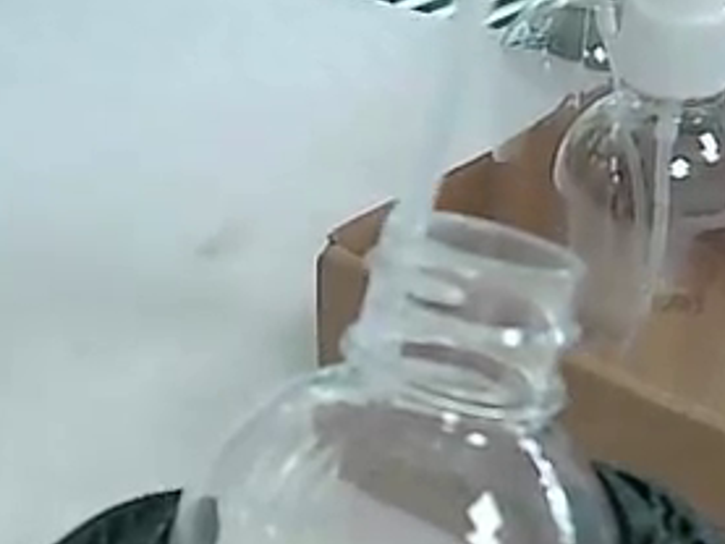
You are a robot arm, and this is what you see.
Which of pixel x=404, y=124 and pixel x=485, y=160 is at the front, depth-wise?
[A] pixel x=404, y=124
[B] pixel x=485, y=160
[B] pixel x=485, y=160

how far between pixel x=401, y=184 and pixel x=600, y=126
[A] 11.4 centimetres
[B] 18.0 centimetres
[B] 18.0 centimetres

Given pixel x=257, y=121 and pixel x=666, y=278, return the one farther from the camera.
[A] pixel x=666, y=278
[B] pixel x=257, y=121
[B] pixel x=257, y=121

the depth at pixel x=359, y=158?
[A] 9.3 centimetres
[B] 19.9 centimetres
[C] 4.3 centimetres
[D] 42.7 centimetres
[D] 42.7 centimetres

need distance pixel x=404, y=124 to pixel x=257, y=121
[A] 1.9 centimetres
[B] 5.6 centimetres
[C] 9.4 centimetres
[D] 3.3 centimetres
[B] 5.6 centimetres

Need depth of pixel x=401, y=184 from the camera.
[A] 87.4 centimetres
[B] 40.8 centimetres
[B] 40.8 centimetres

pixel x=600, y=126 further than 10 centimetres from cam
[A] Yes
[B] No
[A] Yes

